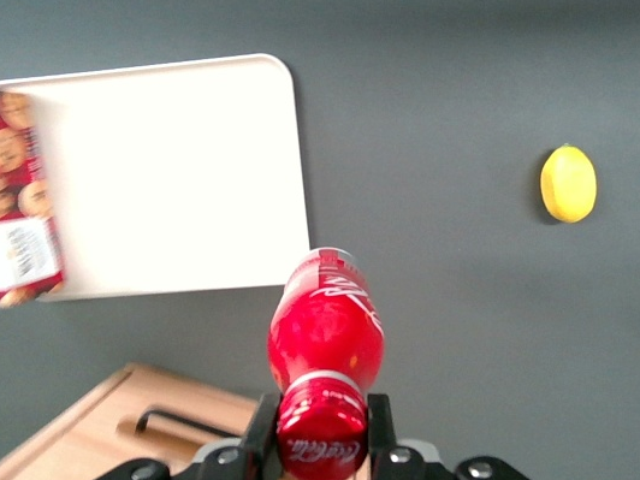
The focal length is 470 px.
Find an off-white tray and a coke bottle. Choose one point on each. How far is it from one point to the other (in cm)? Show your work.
Off-white tray: at (175, 175), depth ≈ 52.5 cm
Coke bottle: at (325, 332), depth ≈ 16.5 cm
Difference in the image plane ≈ 22.5 cm
Depth difference = 52.5 − 16.5 = 36.0 cm
Distance = √(difference in the image plane² + depth difference²) = √(22.5² + 36.0²) = 42.5 cm
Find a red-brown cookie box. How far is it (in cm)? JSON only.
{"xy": [4, 194], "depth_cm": 46.6}
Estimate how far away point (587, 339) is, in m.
0.552
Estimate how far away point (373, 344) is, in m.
0.174
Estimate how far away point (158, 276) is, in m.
0.551
